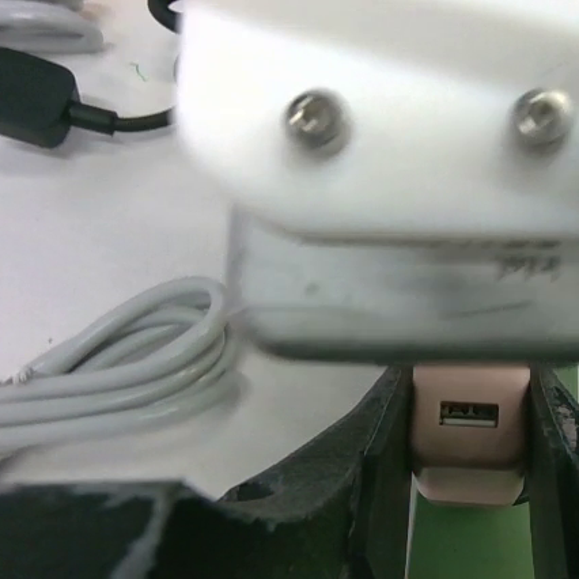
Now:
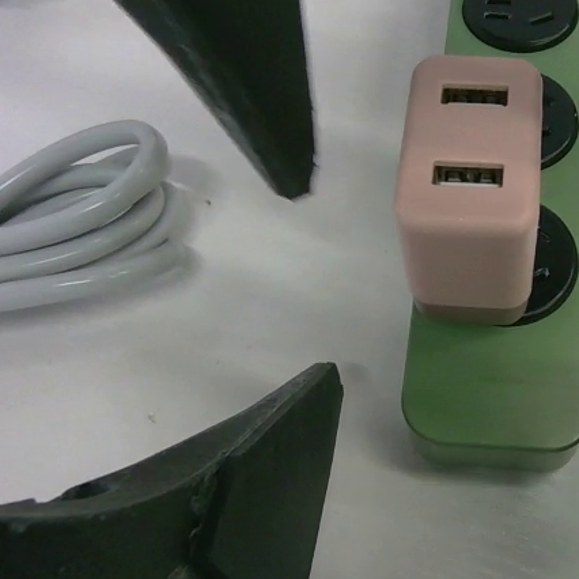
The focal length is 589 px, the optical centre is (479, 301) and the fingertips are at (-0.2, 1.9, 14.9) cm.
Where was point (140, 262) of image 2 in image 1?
[204, 395]
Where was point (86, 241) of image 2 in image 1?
[165, 380]
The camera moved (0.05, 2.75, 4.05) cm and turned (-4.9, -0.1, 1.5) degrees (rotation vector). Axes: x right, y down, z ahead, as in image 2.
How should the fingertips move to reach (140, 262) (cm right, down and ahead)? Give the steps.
In image 1: (204, 395)
Lens distortion: small
Without the rotation = (204, 395) rotated by (4.9, 0.1, -1.5) degrees = (210, 351)
Disparity in y = 351 - 262 = 89 px
Pixels from centre = 351 - 301 = 50 px
Depth = (focal length · move down - pixels from centre · move ahead) / disparity = (589 · 2.75 - 50 · 4.05) / 89 = (1619.75 - 202.5) / 89 = 1417.25 / 89 = 15.9 cm
Right of the camera = (x - centre x) · depth / focal length = (140 - 479) · 15.9 / 589 = -9.2 cm
Down from the camera = (y - centre y) · depth / focal length = (262 - 301) · 15.9 / 589 = -1.1 cm
Offset = (right, down, depth) - fingertips = (-9.2, -1.1, 15.9) - (-0.2, 1.9, 14.9) = (-9.0, -3.0, 1.0) cm
If I closed now, would that point be between the fingertips? no
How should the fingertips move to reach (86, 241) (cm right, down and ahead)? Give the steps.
In image 1: (165, 380)
Lens distortion: small
Without the rotation = (165, 380) rotated by (4.9, 0.1, -1.5) degrees = (170, 337)
Disparity in y = 337 - 241 = 96 px
Pixels from centre = 337 - 301 = 36 px
Depth = (focal length · move down - pixels from centre · move ahead) / disparity = (589 · 2.75 - 36 · 4.05) / 96 = (1619.75 - 145.8) / 96 = 1473.95 / 96 = 15.4 cm
Right of the camera = (x - centre x) · depth / focal length = (86 - 479) · 15.4 / 589 = -10.3 cm
Down from the camera = (y - centre y) · depth / focal length = (241 - 301) · 15.4 / 589 = -1.6 cm
Offset = (right, down, depth) - fingertips = (-10.3, -1.6, 15.4) - (-0.2, 1.9, 14.9) = (-10.1, -3.5, 0.5) cm
If I closed now, would that point be between the fingertips? no
